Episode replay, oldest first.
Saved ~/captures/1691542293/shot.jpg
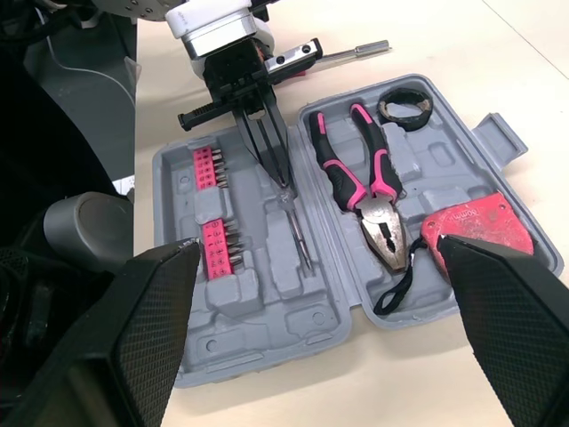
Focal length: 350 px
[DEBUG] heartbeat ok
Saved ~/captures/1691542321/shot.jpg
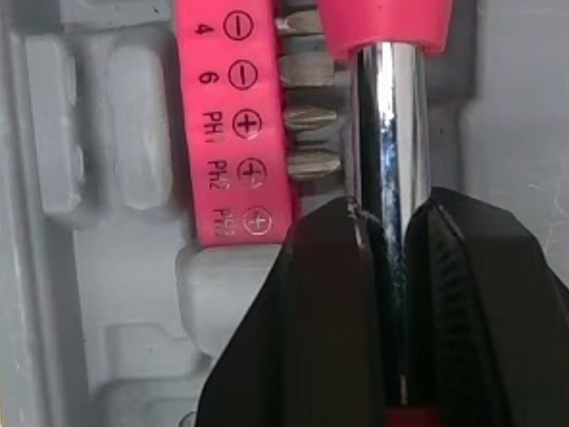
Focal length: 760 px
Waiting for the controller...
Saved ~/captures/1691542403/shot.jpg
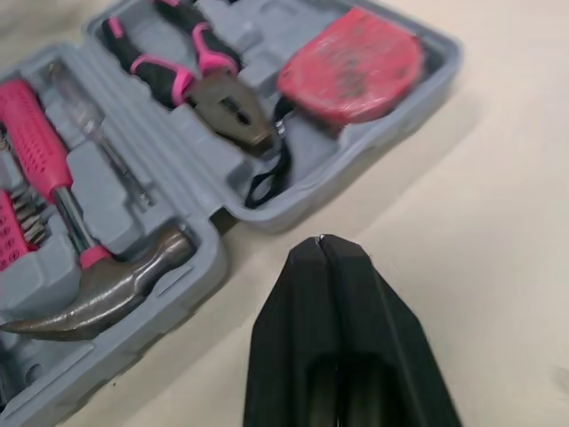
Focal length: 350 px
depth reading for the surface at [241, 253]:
14.3 cm
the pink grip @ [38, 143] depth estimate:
17.5 cm
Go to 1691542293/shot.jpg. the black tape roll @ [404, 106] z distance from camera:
29.5 cm
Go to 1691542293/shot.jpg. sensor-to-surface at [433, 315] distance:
20.0 cm
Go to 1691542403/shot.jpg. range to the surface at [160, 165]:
15.3 cm
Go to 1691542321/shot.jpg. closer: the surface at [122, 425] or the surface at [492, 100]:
the surface at [492, 100]
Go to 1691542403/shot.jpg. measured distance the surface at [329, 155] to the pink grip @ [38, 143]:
14.6 cm
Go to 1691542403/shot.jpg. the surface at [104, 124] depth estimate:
17.5 cm
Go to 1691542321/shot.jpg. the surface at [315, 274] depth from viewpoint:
7.5 cm
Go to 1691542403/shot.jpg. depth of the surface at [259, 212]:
13.1 cm
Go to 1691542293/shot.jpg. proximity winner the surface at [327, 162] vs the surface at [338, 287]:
the surface at [338, 287]
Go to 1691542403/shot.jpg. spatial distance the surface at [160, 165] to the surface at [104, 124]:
4.9 cm
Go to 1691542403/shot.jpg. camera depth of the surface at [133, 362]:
13.2 cm
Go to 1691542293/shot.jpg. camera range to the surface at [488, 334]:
7.7 cm
